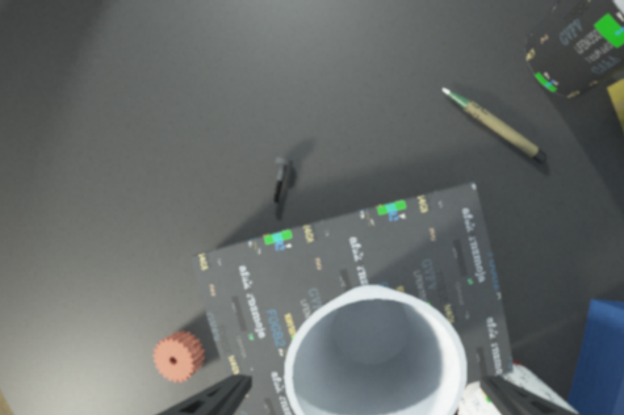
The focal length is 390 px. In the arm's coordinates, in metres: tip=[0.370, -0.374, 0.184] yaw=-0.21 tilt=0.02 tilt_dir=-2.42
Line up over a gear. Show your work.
Gear: pixel (179, 356)
Spot straight below the gripper: (364, 315)
Error right in the picture ≈ -0.130 m
Error up in the picture ≈ -0.041 m
Picture right, in the arm's axes = (cos(yaw), sin(yaw)) = (cos(-0.21), sin(-0.21)) = (0.978, -0.208)
Picture up, in the arm's axes = (-sin(yaw), cos(yaw)) = (0.208, 0.978)
Move = error right · picture right + error up · picture up = -0.130 · (0.978, -0.208) + (-0.041) · (0.208, 0.978) = (-0.136, -0.013) m
Goal = tip + move = (0.370, -0.374) + (-0.136, -0.013) = (0.234, -0.387) m
Distance to move = √((-0.136)² + (-0.013)²) = 0.137 m
Lined up already (within 0.02 m)? 0.137 ≥ 0.02, so no
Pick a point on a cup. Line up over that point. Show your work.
Cup: pixel (375, 372)
Spot straight below the gripper: (364, 315)
Error right in the picture ≈ 0.008 m
Error up in the picture ≈ -0.032 m
Picture right, in the arm's axes = (cos(yaw), sin(yaw)) = (cos(-0.21), sin(-0.21)) = (0.978, -0.208)
Picture up, in the arm's axes = (-sin(yaw), cos(yaw)) = (0.208, 0.978)
Move = error right · picture right + error up · picture up = 0.008 · (0.978, -0.208) + (-0.032) · (0.208, 0.978) = (0.001, -0.033) m
Goal = tip + move = (0.370, -0.374) + (0.001, -0.033) = (0.371, -0.407) m
Distance to move = √(0.001² + (-0.033)²) = 0.033 m
Lined up already (within 0.02 m)? 0.033 ≥ 0.02, so no
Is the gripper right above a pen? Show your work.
Pen: pixel (499, 128)
Spot straight below the gripper: (364, 315)
Error right in the picture ≈ 0.095 m
Error up in the picture ≈ 0.125 m
Picture right, in the arm's axes = (cos(yaw), sin(yaw)) = (cos(-0.21), sin(-0.21)) = (0.978, -0.208)
Picture up, in the arm's axes = (-sin(yaw), cos(yaw)) = (0.208, 0.978)
Move = error right · picture right + error up · picture up = 0.095 · (0.978, -0.208) + 0.125 · (0.208, 0.978) = (0.119, 0.102) m
Goal = tip + move = (0.370, -0.374) + (0.119, 0.102) = (0.489, -0.272) m
Distance to move = √(0.119² + 0.102²) = 0.157 m
Lined up (within 0.02 m)? 0.157 ≥ 0.02, so no
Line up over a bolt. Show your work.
Bolt: pixel (280, 176)
Spot straight below the gripper: (364, 315)
Error right in the picture ≈ -0.057 m
Error up in the picture ≈ 0.086 m
Picture right, in the arm's axes = (cos(yaw), sin(yaw)) = (cos(-0.21), sin(-0.21)) = (0.978, -0.208)
Picture up, in the arm's axes = (-sin(yaw), cos(yaw)) = (0.208, 0.978)
Move = error right · picture right + error up · picture up = -0.057 · (0.978, -0.208) + 0.086 · (0.208, 0.978) = (-0.038, 0.096) m
Goal = tip + move = (0.370, -0.374) + (-0.038, 0.096) = (0.332, -0.278) m
Distance to move = √((-0.038)² + 0.096²) = 0.103 m
Lined up already (within 0.02 m)? 0.103 ≥ 0.02, so no
